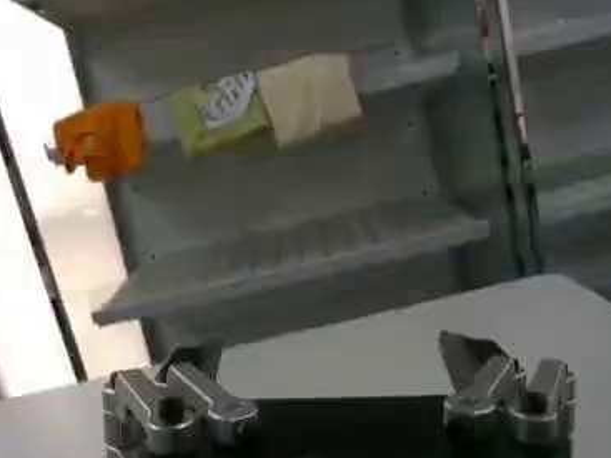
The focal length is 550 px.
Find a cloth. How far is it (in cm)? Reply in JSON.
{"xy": [308, 94], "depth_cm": 114.8}
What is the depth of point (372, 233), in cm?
131.2
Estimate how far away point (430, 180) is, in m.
1.56
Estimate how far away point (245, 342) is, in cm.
160.7
